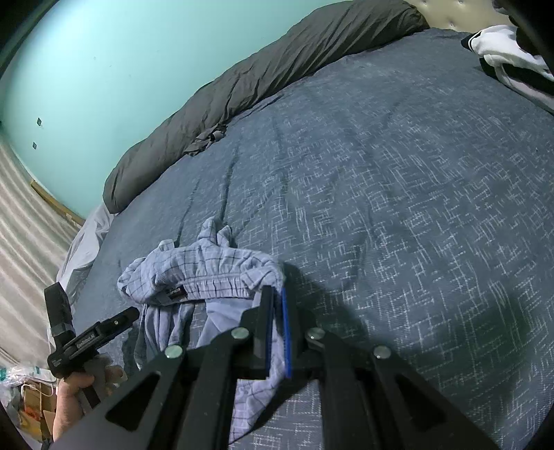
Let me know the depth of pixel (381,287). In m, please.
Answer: Roughly 0.133 m from the viewpoint.
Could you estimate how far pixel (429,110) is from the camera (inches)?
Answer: Around 7.4 in.
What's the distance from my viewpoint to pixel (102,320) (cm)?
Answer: The depth is 38.6 cm.
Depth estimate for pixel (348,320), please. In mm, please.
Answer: Estimated at 134 mm.
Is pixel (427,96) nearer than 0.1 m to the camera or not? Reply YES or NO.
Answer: NO.
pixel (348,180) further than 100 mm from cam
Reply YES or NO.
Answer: YES.
